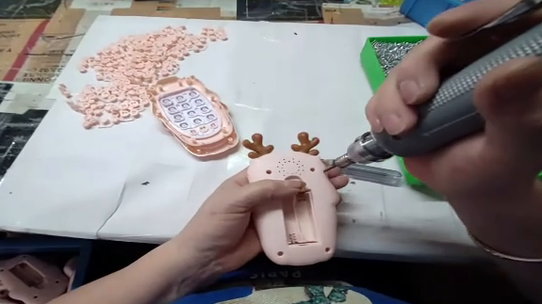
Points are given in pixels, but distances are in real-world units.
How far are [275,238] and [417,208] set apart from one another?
0.159 metres

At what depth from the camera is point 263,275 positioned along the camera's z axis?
0.285 meters

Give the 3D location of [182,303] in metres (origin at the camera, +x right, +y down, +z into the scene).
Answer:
(-0.065, 0.147, 0.208)

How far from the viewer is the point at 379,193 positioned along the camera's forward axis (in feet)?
1.000

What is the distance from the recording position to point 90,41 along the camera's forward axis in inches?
15.48

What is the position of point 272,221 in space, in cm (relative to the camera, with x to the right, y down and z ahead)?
(0.0, 7.1, 22.5)

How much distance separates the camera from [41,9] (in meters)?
0.431

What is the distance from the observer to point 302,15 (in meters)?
0.457

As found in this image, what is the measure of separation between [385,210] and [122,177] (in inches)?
10.44

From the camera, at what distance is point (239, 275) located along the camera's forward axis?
28.3 cm

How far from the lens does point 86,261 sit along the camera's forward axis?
1.263 feet

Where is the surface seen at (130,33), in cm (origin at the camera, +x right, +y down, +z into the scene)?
(-19.8, -21.8, 40.3)

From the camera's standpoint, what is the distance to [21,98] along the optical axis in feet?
1.111

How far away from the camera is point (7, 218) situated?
26.2 centimetres
